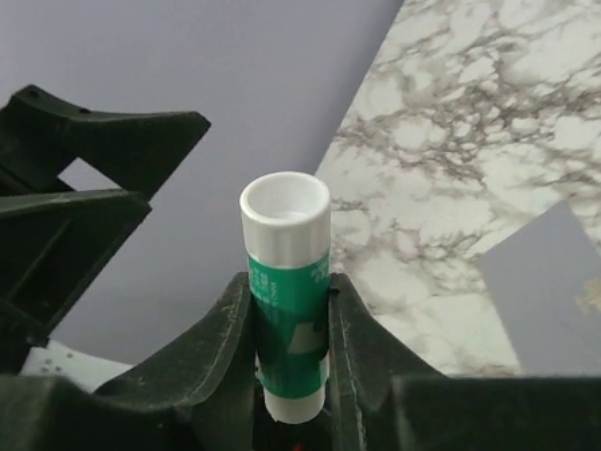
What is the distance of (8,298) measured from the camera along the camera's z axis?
24.4cm

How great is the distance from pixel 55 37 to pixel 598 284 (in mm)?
728

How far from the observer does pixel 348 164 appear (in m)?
0.853

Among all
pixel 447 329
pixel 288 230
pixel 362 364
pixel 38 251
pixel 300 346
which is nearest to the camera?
pixel 362 364

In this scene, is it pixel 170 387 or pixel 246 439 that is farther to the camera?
pixel 246 439

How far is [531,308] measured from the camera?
0.494m

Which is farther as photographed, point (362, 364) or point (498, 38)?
point (498, 38)

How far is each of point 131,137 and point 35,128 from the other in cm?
6.0

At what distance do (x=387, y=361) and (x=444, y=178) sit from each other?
608mm

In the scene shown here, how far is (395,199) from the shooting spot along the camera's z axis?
0.720 meters

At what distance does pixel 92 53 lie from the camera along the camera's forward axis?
753mm

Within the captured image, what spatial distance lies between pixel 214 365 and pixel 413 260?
1.893 feet

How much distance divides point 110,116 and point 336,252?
1.640 ft

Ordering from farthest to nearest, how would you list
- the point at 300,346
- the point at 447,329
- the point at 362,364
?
the point at 447,329
the point at 300,346
the point at 362,364

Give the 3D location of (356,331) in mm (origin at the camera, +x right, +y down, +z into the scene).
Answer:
(11, 20, 102)

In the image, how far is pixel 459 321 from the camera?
1.814 feet

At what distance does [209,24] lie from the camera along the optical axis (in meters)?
0.828

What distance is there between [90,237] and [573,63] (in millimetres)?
567

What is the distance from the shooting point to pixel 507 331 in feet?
1.648

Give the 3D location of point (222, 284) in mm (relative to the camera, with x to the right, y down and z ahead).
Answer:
(-132, 101, 907)

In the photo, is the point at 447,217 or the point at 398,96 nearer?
the point at 447,217

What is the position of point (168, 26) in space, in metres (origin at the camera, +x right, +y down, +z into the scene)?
(-0.200, -0.302, 0.799)

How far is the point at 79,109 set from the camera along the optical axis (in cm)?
32.4
